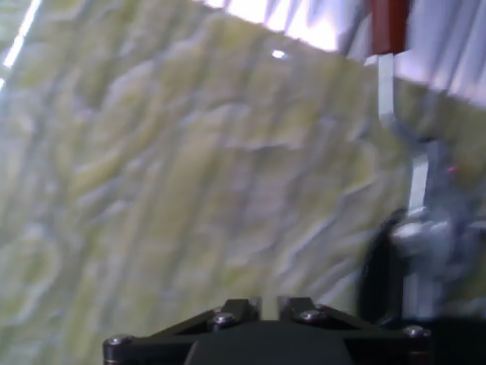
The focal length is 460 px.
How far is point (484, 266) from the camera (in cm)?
41.9
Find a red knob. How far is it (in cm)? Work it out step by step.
Pixel: (389, 24)
Endpoints: (372, 27), (406, 27)
Span in pixels = 406 - 372 = 34 px
Physical span ≈ 2.4 cm
Depth = focal length * physical span / span in pixels = 460 * 2.4 / 34 = 32.5 cm
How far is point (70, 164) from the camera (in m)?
0.42
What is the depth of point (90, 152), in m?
0.42
